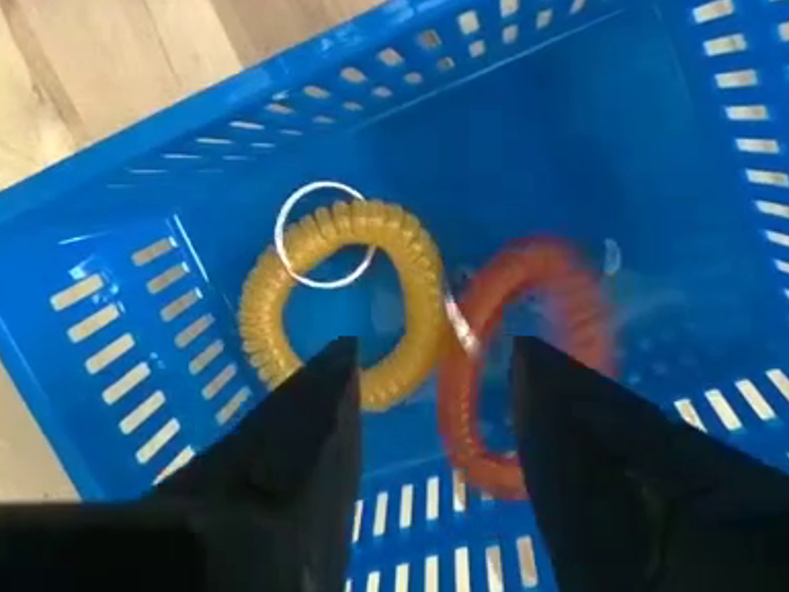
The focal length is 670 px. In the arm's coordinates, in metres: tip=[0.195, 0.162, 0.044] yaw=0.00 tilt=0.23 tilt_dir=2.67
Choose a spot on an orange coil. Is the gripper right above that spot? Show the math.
Orange coil: at (537, 267)
Going straight down, the gripper lands at: (470, 279)
Gap right in the picture ≈ 0.015 m
Gap up in the picture ≈ 0.003 m
Picture right, in the arm's axes = (cos(yaw), sin(yaw)) = (cos(0.00), sin(0.00)) = (1.000, 0.000)
Picture up, in the arm's axes = (-sin(yaw), cos(yaw)) = (0.000, 1.000)
Move = gap right × picture right + gap up × picture up = 0.015 × (1.000, 0.000) + 0.003 × (0.000, 1.000) = (0.015, 0.003) m
Goal = tip + move = (0.195, 0.162) + (0.015, 0.003) = (0.210, 0.165) m
Distance to move = √(0.015² + 0.003²) = 0.015 m
Lined up (within 0.02 m)? 0.015 < 0.02, so yes
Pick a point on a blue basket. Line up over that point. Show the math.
Blue basket: at (654, 89)
Going straight down, the gripper lands at: (470, 279)
Gap right in the picture ≈ 0.038 m
Gap up in the picture ≈ 0.042 m
Picture right, in the arm's axes = (cos(yaw), sin(yaw)) = (cos(0.00), sin(0.00)) = (1.000, 0.000)
Picture up, in the arm's axes = (-sin(yaw), cos(yaw)) = (0.000, 1.000)
Move = gap right × picture right + gap up × picture up = 0.038 × (1.000, 0.000) + 0.042 × (0.000, 1.000) = (0.038, 0.042) m
Goal = tip + move = (0.195, 0.162) + (0.038, 0.042) = (0.233, 0.204) m
Distance to move = √(0.038² + 0.042²) = 0.057 m
Lined up before moving (within 0.02 m)? 0.057 ≥ 0.02, so no
